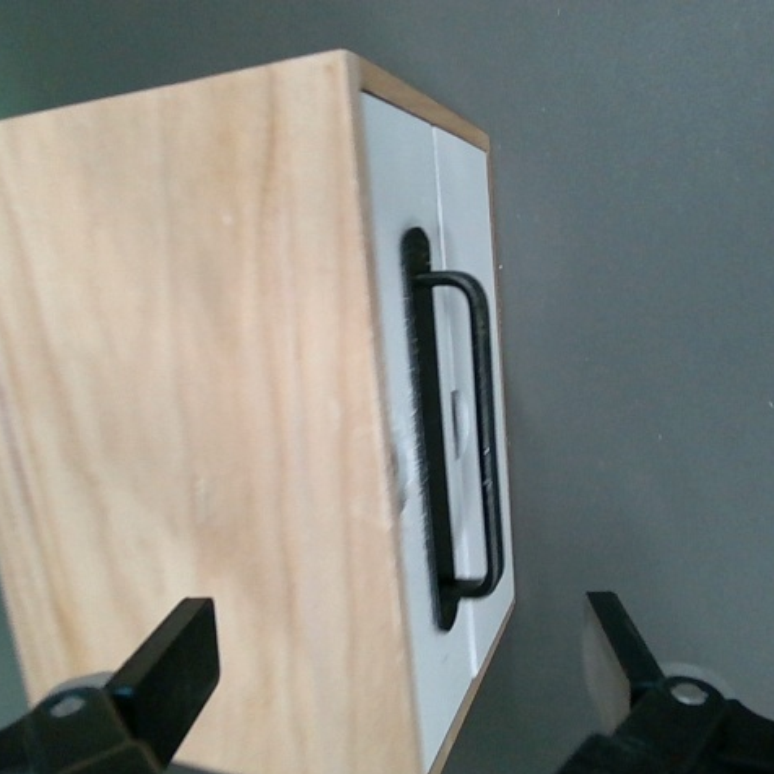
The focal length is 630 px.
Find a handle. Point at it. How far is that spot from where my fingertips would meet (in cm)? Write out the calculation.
Where the fingertips would meet: pixel (402, 635), depth ≈ 16.4 cm
Handle: pixel (454, 589), depth ≈ 32.8 cm
Ahead = object depth - fingertip depth = 32.8 - 16.4 = 16.4 cm
Right of the fingertips ≈ 1.7 cm
Down from the fingertips ≈ 3.8 cm
Straight-line distance = sqrt(ahead^2 + right^2 + down^2) = sqrt(16.4^2 + 1.7^2 + 3.8^2) = 16.9 cm
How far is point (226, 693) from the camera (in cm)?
32.7
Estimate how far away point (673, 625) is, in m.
0.454
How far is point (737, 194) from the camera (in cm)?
38.3
